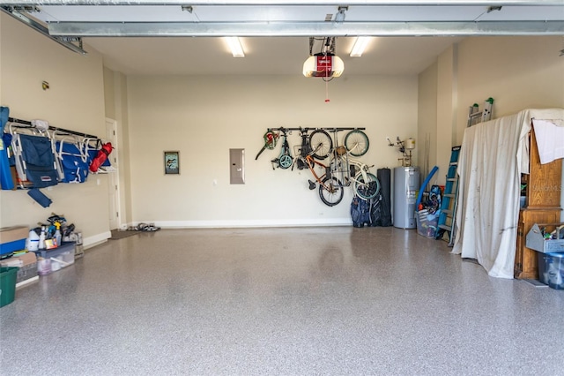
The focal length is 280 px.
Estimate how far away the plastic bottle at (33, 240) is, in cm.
351.6
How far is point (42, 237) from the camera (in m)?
3.58
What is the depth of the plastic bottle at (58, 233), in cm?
381.4
